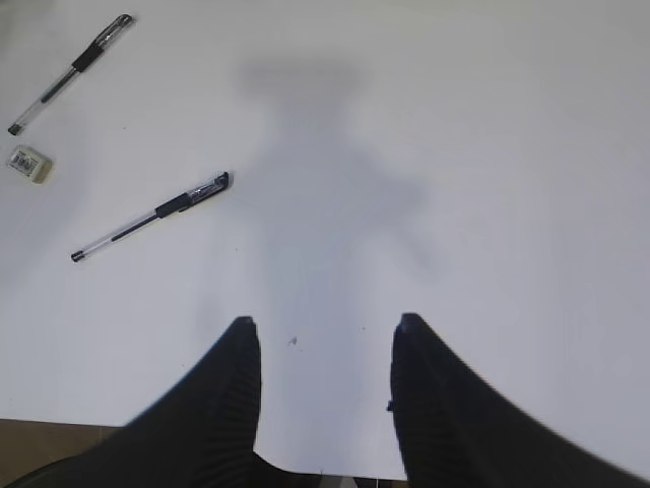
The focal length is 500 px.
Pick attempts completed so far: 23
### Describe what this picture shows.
A dark two-fingered gripper hovers over a white tabletop with two clear pens with black grips and a small worn eraser on its left side.

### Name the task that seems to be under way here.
Picking up stationery from a table

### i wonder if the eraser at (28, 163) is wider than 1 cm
yes

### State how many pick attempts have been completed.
23 pick attempts have been completed.

